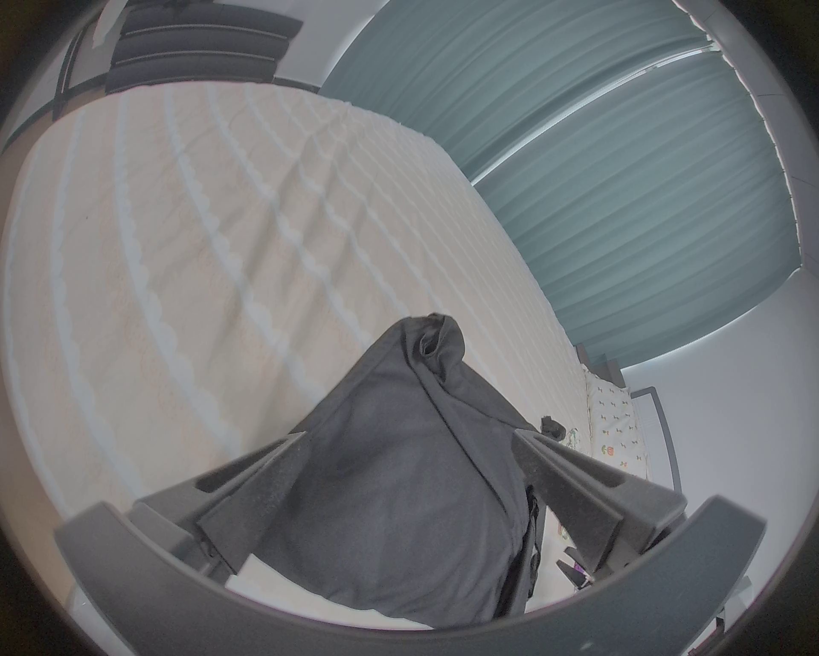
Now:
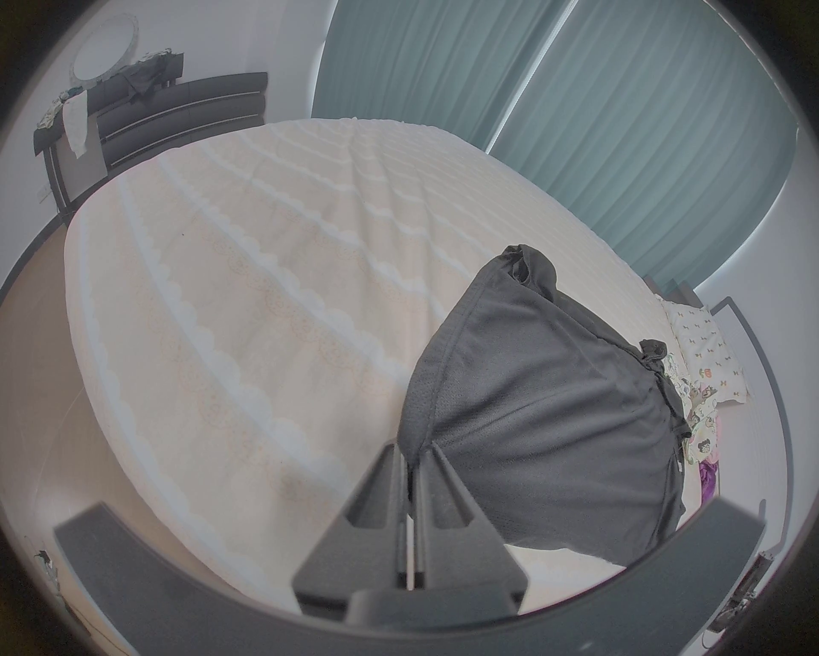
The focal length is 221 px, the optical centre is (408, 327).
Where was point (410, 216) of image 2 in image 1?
[324, 245]
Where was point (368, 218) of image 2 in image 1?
[271, 238]
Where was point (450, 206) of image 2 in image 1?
[384, 239]
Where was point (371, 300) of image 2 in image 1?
[223, 351]
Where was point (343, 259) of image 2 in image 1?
[214, 291]
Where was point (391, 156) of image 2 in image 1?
[354, 160]
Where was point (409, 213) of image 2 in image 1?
[324, 241]
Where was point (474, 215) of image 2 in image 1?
[407, 256]
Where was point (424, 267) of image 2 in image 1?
[303, 318]
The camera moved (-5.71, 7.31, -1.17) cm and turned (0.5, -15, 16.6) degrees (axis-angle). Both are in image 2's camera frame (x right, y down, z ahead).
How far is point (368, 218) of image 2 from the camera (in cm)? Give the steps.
In image 1: (271, 238)
Lens distortion: too large to triangulate
Estimated depth ≈ 23.5 cm
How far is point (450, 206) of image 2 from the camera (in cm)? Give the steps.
In image 1: (384, 239)
Lens distortion: too large to triangulate
Estimated depth ≈ 32.9 cm
